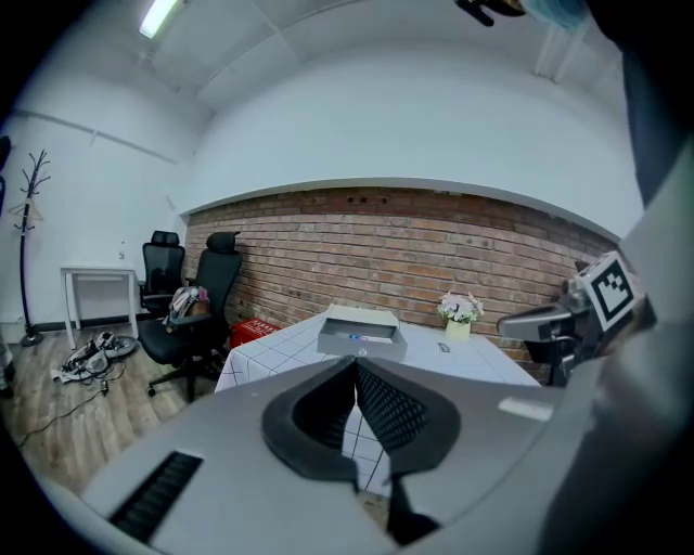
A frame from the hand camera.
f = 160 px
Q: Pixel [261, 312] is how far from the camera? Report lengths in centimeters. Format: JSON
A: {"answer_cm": 109.4}
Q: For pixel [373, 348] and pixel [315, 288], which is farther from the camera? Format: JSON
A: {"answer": "pixel [315, 288]"}
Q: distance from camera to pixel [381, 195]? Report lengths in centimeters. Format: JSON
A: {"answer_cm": 82.6}
